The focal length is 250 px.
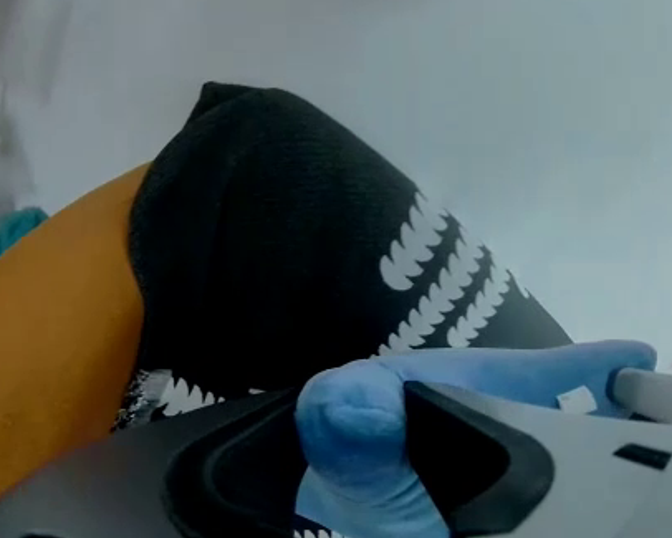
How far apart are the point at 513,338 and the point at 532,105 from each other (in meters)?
0.297

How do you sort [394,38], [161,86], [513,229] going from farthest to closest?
1. [513,229]
2. [161,86]
3. [394,38]

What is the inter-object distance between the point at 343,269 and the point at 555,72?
0.290m

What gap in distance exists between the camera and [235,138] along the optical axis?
169mm

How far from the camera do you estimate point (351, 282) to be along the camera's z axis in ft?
0.729

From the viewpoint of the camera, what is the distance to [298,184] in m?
0.189

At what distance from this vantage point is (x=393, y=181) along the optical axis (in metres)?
0.209

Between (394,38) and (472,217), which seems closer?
(394,38)

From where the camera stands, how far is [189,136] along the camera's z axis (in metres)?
0.158

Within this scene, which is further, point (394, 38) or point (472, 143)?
point (472, 143)

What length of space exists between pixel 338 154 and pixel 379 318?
15.6cm

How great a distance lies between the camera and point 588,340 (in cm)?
40.5

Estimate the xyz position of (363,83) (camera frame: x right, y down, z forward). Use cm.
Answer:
(2.1, -16.3, 18.8)

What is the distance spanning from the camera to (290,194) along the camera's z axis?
19.0cm

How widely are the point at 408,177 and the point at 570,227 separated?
0.814 feet

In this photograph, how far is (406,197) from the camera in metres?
0.212

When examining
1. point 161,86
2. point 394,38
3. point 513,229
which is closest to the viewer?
point 394,38

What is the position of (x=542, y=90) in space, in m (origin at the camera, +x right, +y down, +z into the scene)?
(0.198, -0.178, 0.165)

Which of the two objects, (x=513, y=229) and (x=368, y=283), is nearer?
(x=368, y=283)

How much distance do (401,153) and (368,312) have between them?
6.23 inches

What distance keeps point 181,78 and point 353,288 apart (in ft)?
0.853

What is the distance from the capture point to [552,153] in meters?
0.201

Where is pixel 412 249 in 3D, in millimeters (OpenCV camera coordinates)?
(70, -18, 221)
